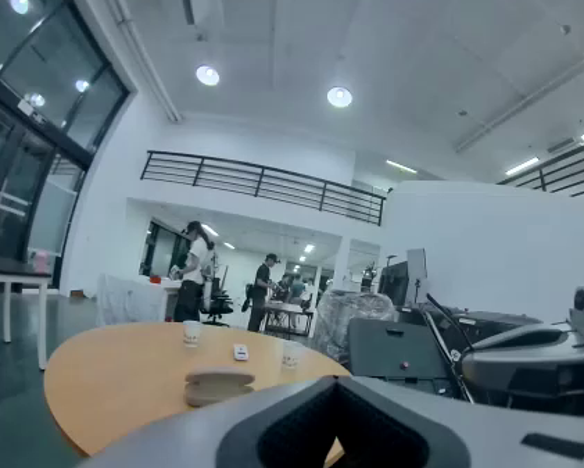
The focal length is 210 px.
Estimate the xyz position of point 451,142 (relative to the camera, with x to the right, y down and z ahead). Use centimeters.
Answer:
(360.8, -233.7, 399.0)

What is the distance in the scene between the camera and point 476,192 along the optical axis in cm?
200.1

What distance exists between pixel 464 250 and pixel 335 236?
106.51 inches

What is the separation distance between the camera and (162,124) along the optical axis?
16.318 ft

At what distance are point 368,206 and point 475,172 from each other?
3.301m

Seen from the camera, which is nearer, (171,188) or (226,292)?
(171,188)

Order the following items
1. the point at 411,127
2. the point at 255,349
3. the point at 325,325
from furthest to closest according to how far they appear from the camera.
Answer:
the point at 411,127 > the point at 325,325 > the point at 255,349

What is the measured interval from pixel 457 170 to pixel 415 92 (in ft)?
8.343

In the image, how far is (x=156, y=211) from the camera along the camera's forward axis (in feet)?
16.940

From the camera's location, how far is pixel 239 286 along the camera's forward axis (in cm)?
575.3

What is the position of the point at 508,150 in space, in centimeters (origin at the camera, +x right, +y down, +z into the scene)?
(490.3, -226.4, 332.1)

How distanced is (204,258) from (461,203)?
3.338 metres

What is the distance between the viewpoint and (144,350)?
0.569 metres

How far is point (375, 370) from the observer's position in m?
0.730

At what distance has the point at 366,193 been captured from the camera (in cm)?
460.7

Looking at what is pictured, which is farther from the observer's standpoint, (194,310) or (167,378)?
(194,310)

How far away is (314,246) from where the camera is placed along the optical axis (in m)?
5.187

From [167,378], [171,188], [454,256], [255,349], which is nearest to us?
[167,378]

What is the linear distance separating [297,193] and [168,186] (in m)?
2.956

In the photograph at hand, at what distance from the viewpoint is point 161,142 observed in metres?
4.958

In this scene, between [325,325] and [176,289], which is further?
[176,289]

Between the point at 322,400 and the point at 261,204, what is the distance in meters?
4.559

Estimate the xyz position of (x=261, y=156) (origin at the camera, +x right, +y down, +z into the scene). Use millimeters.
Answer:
(-716, -1777, 4831)
